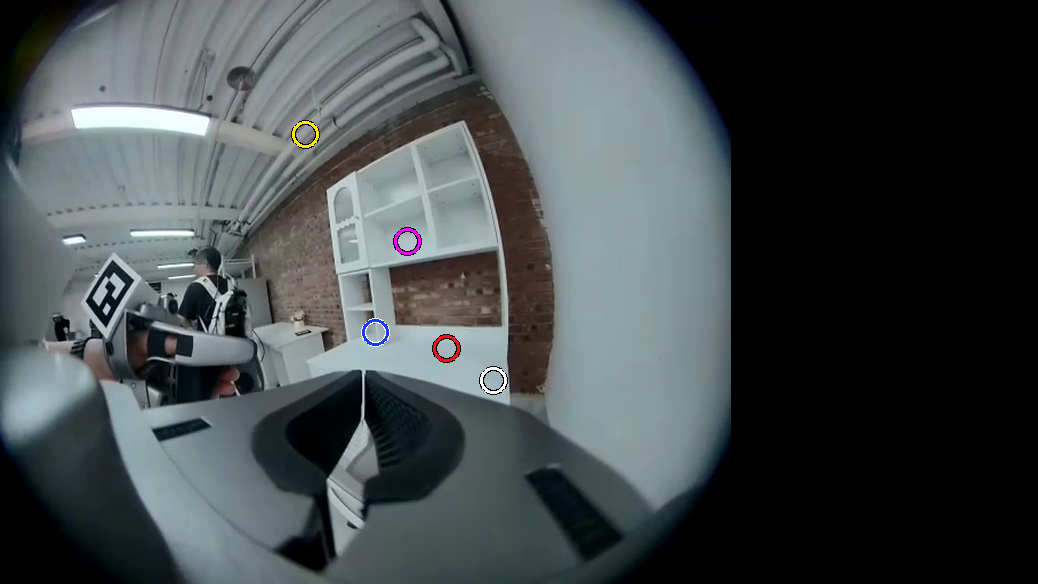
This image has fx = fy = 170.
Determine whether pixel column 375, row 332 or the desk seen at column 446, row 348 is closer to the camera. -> desk seen at column 446, row 348
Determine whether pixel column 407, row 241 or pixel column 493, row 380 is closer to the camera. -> pixel column 493, row 380
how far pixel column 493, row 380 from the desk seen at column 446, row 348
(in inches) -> 13.1
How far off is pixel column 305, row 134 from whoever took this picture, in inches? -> 43.5
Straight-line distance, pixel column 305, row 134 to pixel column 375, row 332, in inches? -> 68.8
